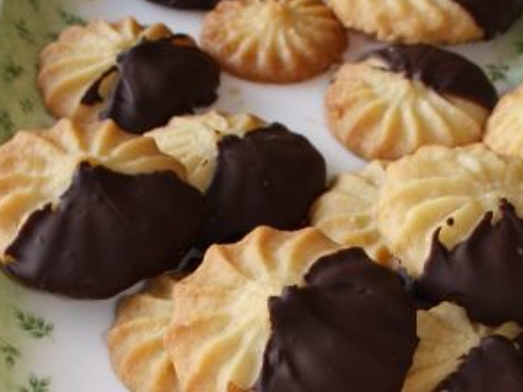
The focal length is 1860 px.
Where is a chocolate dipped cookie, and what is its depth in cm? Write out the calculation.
Position in the image: (291, 336)
Opposite edges: (167, 329), (413, 344)
Span in the image = √((413 − 167)² + (344 − 329)²) = 246 px
Real span ≈ 5.5 cm
Depth = focal length × real span / span in the image = 1860 × 5.5 / 246 = 41.6 cm
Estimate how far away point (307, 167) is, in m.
0.464
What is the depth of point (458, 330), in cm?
43.1
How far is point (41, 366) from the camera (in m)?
0.439
